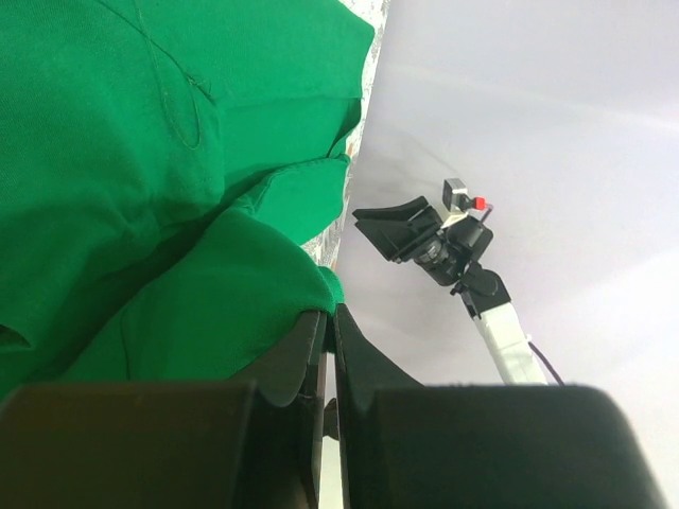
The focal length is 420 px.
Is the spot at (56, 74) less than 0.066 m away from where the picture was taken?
no
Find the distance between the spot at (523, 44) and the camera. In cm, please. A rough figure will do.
66 cm from the camera.
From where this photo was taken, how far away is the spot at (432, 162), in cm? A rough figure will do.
That's 76 cm.
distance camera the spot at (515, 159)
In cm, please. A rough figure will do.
Estimated at 72 cm.
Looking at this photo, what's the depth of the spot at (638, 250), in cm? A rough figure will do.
About 71 cm from the camera.
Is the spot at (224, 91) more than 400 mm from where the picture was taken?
no
